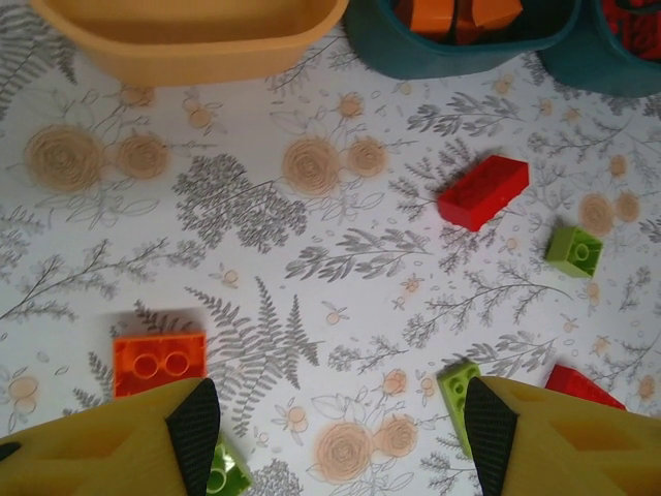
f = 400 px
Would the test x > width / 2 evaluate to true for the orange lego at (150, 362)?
No
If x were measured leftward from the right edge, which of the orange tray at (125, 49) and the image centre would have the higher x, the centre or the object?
The object
